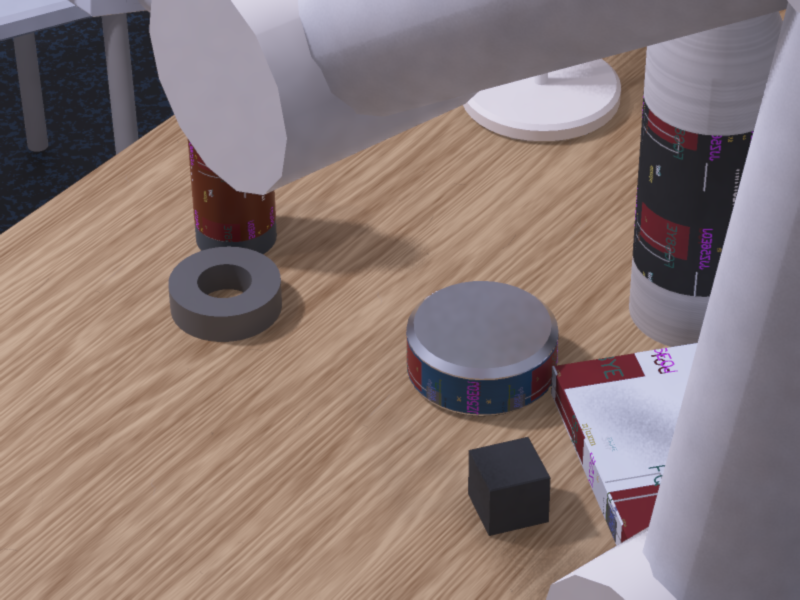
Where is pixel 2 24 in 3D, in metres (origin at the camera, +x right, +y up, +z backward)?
(-0.436, 0.302, -2.523)

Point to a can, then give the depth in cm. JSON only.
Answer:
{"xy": [481, 348], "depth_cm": 126.8}

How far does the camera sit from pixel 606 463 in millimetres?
1214

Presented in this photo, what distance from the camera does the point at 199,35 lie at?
0.89 metres

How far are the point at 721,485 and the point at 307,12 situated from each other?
0.23 meters

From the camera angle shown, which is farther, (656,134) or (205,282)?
(205,282)

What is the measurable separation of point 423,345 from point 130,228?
240mm

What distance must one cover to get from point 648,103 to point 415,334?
7.12 inches

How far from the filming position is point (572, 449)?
4.118 feet

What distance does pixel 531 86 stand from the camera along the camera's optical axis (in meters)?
1.51

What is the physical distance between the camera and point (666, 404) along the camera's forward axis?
1251 mm

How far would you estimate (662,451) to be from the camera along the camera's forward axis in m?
1.22

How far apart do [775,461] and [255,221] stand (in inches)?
25.07

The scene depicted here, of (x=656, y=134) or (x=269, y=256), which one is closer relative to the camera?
(x=656, y=134)

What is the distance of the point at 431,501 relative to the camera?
4.017 feet

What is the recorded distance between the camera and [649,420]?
1.24m

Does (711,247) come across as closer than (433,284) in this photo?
Yes

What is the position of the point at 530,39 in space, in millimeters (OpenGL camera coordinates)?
(44, 88, -775)
